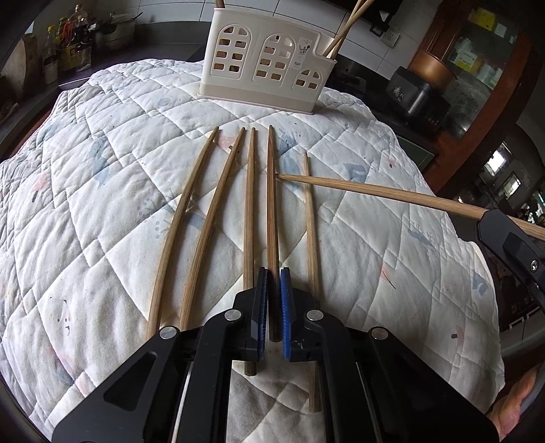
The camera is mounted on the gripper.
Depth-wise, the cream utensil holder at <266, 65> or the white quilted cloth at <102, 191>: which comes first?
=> I'd say the white quilted cloth.
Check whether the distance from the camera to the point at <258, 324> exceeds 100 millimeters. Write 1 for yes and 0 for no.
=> 0
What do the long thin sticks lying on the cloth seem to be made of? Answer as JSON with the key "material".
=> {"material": "wood"}
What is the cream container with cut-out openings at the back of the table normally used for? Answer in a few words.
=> Holding kitchen utensils
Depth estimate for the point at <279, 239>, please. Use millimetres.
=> Approximately 159 millimeters.
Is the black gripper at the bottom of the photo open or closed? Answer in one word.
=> Closed
